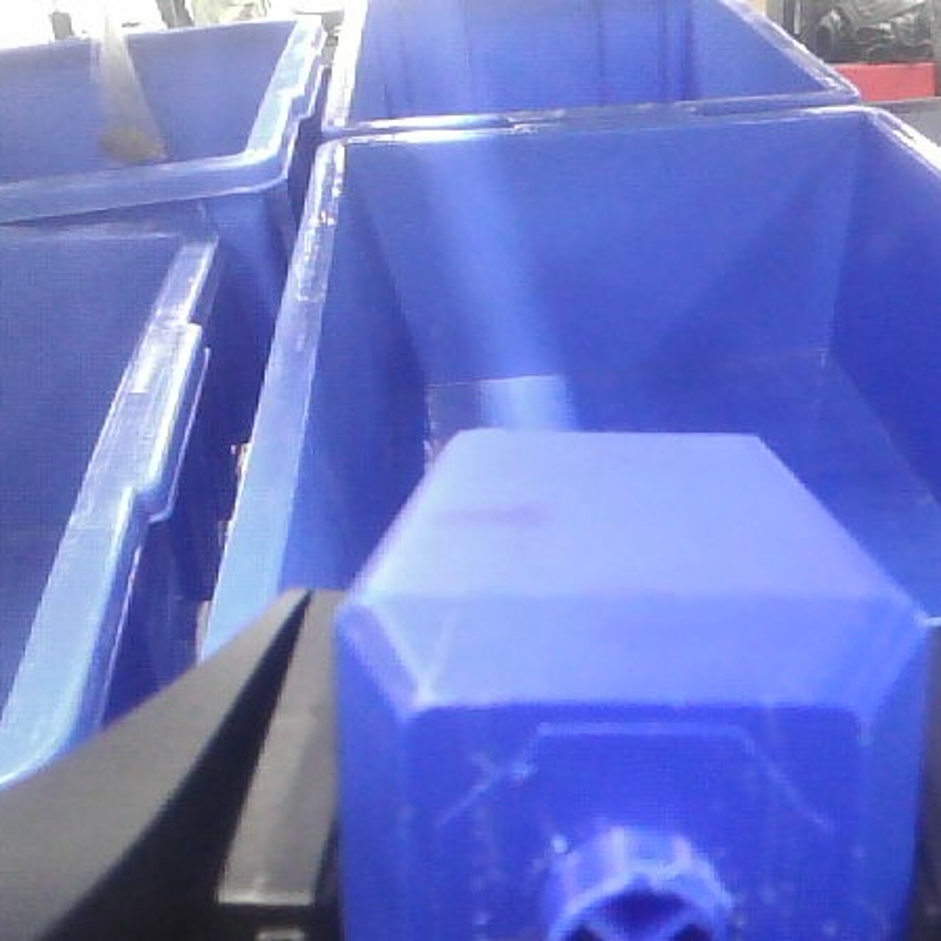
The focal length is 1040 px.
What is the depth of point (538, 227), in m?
0.661
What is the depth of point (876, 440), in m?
0.643
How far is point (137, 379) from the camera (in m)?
0.398
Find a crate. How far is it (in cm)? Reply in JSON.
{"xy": [421, 64], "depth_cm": 100.6}
